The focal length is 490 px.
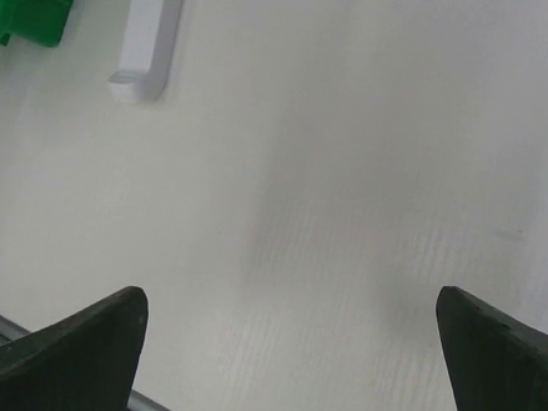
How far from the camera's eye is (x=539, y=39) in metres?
0.25

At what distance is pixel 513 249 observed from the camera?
24.0cm

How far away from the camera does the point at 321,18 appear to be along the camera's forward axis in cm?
31.0

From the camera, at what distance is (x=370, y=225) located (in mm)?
277

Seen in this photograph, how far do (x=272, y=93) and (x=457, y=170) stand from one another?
0.13m

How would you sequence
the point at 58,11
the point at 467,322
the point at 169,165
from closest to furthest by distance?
the point at 467,322 < the point at 169,165 < the point at 58,11

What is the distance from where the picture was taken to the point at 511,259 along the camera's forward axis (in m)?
0.24

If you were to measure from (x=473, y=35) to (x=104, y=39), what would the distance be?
11.03 inches

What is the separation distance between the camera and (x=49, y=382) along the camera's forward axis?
9.2cm

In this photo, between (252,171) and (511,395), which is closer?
(511,395)

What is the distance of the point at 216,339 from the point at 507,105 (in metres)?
0.22

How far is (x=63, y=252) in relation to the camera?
39.2 cm

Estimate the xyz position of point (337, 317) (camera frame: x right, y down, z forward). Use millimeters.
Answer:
(37, 65, 279)

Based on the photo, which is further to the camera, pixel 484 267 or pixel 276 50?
pixel 276 50

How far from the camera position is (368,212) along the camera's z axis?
0.914 feet

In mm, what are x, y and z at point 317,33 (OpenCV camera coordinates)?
(28, -107, 309)

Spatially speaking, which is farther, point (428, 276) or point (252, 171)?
point (252, 171)

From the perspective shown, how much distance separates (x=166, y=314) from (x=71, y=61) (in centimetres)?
22.5

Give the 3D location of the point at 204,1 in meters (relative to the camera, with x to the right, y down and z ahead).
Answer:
(-0.049, -0.144, 0.356)

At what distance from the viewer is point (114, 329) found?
0.12 m

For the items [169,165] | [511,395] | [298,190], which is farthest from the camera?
[169,165]

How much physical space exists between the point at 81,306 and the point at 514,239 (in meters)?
0.31
